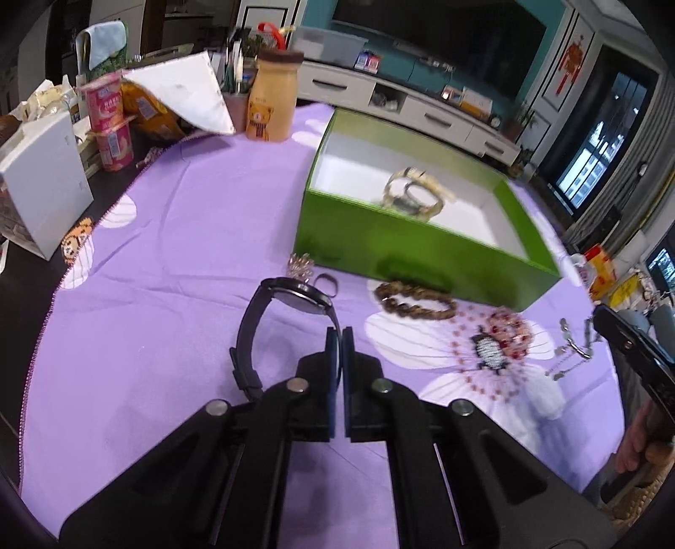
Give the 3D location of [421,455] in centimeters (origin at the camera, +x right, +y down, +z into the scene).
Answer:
(2.0, 4.6, 4.9)

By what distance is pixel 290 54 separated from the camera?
24.3cm

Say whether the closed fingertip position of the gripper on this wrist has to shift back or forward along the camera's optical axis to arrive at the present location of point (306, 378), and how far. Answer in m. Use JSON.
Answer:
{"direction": "back", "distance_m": 0.044}

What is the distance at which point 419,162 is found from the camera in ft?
1.106

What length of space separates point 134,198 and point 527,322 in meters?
0.475

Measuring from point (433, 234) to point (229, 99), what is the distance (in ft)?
1.077

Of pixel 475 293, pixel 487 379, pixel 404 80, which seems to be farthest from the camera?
pixel 404 80

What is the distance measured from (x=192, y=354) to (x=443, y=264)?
203 mm

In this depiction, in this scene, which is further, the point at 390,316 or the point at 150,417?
the point at 390,316

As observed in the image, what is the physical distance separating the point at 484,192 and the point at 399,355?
1.032 ft

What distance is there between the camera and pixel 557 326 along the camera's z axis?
26.5 cm

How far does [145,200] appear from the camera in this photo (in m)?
0.212

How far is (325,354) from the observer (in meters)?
0.099

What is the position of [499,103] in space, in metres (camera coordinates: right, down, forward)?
(1.451, -1.470, 1.635)

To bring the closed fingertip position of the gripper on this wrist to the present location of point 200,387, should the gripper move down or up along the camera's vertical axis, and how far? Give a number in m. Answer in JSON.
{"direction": "down", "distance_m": 0.042}

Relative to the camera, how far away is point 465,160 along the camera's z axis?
0.321m

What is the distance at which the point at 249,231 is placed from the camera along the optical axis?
22.5cm

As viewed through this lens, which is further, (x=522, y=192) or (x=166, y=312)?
(x=522, y=192)

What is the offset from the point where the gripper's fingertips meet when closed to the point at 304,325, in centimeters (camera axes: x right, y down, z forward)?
(-2.3, 0.7, 5.4)

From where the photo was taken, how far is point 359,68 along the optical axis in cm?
138.9

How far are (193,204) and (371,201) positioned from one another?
0.655ft

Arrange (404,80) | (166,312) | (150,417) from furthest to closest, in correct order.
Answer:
(404,80), (166,312), (150,417)

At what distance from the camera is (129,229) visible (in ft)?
0.612

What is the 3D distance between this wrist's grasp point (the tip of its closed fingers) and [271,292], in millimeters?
40

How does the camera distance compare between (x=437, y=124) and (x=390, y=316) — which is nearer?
(x=390, y=316)

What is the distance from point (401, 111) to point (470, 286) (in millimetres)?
1799

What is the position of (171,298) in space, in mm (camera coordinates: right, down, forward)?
(-125, 23, 165)
